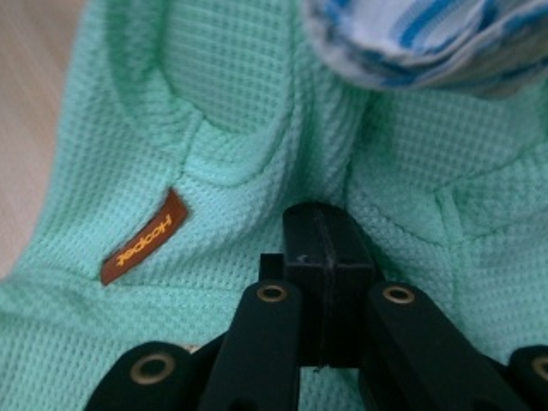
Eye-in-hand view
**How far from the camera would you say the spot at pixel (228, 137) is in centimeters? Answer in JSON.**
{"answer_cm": 10.4}

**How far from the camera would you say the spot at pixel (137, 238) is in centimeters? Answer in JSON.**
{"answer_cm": 9.7}

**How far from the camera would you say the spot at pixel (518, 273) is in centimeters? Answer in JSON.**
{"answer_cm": 8.7}

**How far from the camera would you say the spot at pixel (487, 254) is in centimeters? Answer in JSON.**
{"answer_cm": 8.8}

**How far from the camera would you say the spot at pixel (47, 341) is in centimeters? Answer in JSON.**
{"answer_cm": 9.5}

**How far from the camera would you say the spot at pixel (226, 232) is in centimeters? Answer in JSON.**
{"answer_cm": 9.4}

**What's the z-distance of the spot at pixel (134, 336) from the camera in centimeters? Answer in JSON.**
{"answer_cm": 8.9}

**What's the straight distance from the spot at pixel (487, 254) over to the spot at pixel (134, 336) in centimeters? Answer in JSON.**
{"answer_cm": 8.7}

